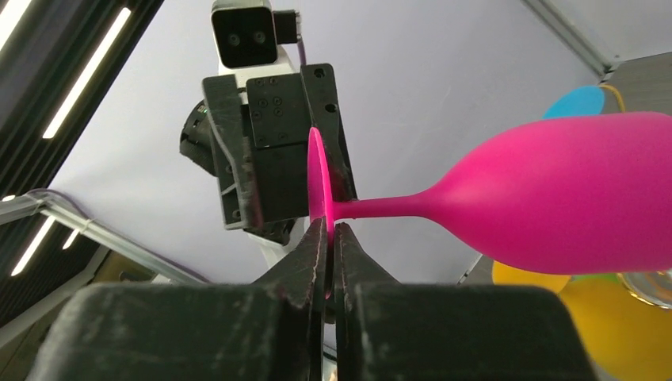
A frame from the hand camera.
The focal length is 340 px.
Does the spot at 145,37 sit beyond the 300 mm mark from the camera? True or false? true
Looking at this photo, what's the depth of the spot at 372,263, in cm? 9.6 cm
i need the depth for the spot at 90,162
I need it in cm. 73.5 cm
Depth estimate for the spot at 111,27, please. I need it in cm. 247.2 cm
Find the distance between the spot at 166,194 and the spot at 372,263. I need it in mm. 787 mm
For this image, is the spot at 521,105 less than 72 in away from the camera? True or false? true
